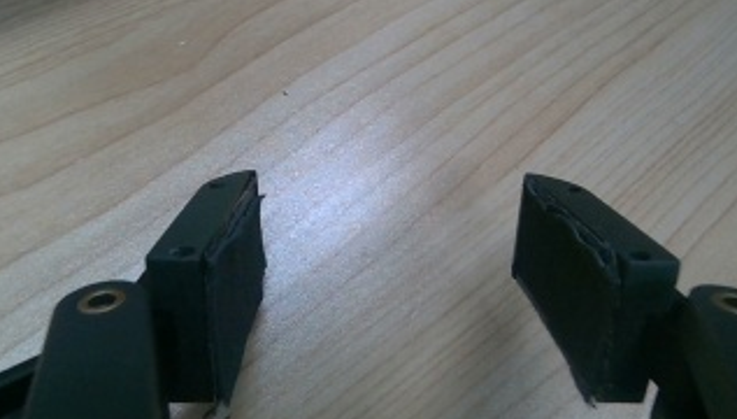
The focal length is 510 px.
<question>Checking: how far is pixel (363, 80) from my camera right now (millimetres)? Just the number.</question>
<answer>135</answer>
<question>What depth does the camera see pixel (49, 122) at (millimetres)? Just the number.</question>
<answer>113</answer>
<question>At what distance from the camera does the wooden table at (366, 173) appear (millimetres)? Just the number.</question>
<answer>124</answer>
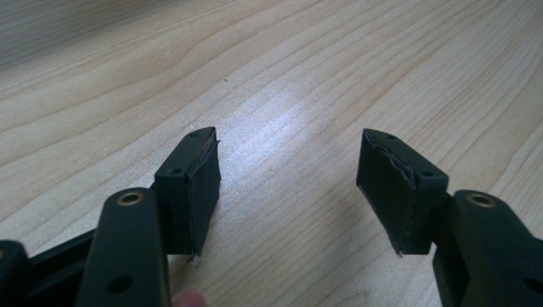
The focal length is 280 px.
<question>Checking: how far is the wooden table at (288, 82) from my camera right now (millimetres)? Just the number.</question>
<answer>132</answer>
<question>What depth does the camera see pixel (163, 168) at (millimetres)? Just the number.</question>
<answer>73</answer>
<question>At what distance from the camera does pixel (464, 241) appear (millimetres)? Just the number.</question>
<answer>60</answer>
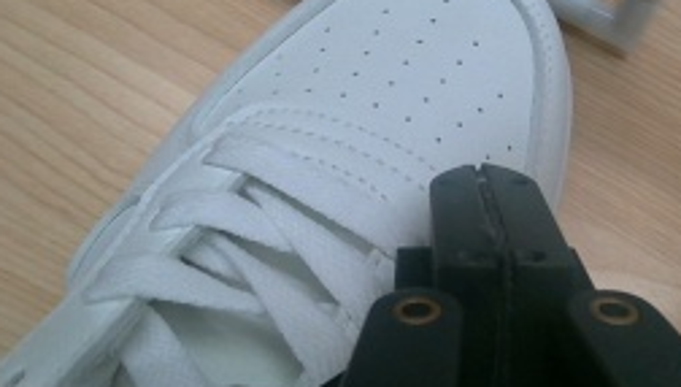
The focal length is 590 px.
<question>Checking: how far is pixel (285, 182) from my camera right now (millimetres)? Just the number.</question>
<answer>133</answer>
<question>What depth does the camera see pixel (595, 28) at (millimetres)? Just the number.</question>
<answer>192</answer>
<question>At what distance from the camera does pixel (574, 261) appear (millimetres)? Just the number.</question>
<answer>82</answer>
